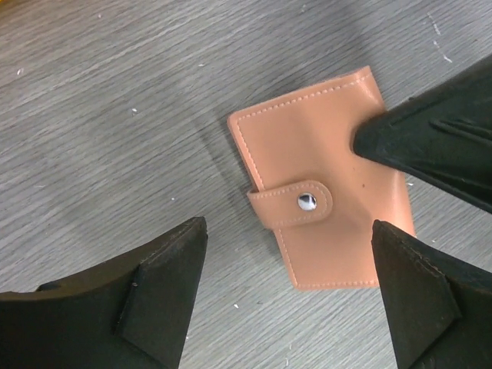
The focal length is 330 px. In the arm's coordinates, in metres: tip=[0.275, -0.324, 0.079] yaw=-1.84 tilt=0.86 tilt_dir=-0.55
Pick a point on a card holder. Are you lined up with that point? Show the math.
Card holder: at (324, 191)
Going straight down, the gripper lands at: (272, 217)
Offset right in the picture ≈ 0.020 m
Offset up in the picture ≈ 0.015 m
Picture right, in the arm's axes = (cos(yaw), sin(yaw)) = (cos(-1.84), sin(-1.84)) = (-0.266, -0.964)
Picture up, in the arm's axes = (-sin(yaw), cos(yaw)) = (0.964, -0.266)
Move = offset right * picture right + offset up * picture up = 0.020 * (-0.266, -0.964) + 0.015 * (0.964, -0.266) = (0.009, -0.023) m
New position = tip + move = (0.275, -0.324) + (0.009, -0.023) = (0.284, -0.347) m
Distance to move = sqrt(0.009^2 + (-0.023)^2) = 0.025 m
Lined up (within 0.02 m)? 0.025 >= 0.02, so no
